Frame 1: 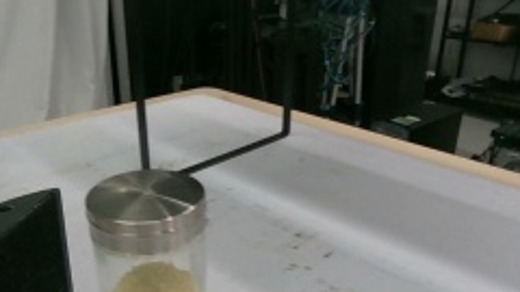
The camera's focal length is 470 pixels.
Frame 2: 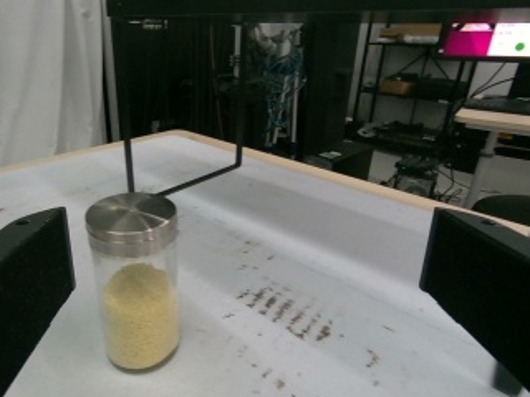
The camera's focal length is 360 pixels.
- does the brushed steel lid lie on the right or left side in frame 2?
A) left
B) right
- A
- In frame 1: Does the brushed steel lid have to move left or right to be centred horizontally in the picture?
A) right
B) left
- A
